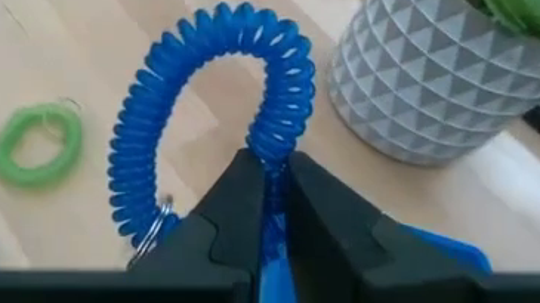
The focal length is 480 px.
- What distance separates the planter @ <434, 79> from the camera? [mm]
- 280 millimeters
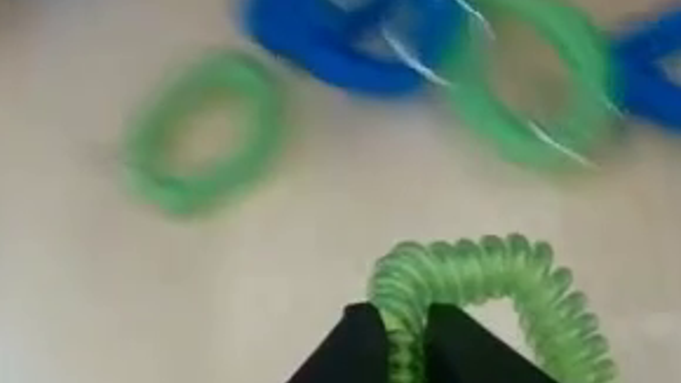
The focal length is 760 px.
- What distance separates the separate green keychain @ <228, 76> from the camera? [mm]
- 235 millimeters
